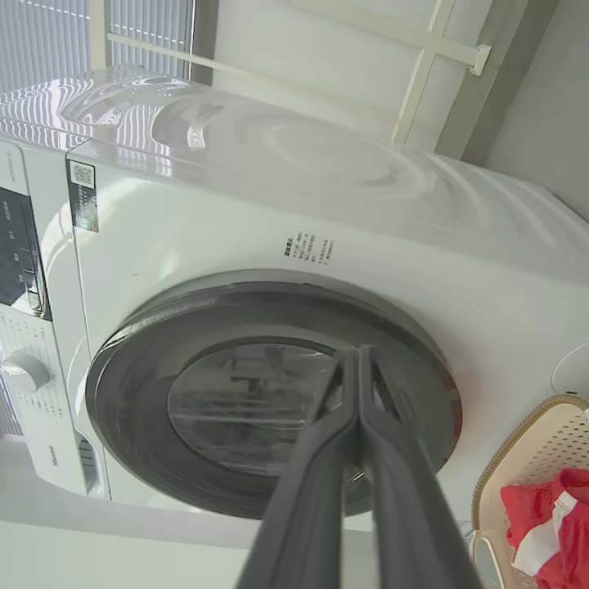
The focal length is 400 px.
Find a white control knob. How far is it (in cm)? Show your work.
Position in the image: (24, 370)
Endpoints: (9, 355), (36, 390)
Apparent size = sqrt((36 - 9)**2 + (390 - 355)**2) = 44 px
Actual size ~ 5.4 cm
Distance = focal length * actual size / apparent size = 400 * 5.4 / 44 = 49.1 cm
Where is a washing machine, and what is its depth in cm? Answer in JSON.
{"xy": [213, 240], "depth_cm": 38.4}
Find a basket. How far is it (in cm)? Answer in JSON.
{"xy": [562, 440], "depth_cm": 50.9}
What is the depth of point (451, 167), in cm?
65.4
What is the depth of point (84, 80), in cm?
51.3
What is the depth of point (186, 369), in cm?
46.6
